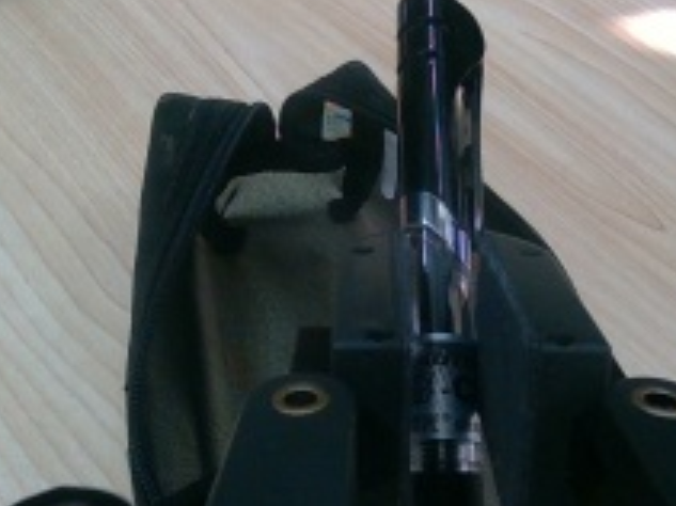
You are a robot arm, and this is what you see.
1. Locate a black pen and estimate the distance from the camera (cm). Don't guess: give "n/a" if it isn't shown.
(437, 84), 14.5 centimetres
2. What depth does the camera see the open black pencil pouch @ (181, 264) at (cm)? Don't guess: give "n/a" if it isn't shown.
14.8
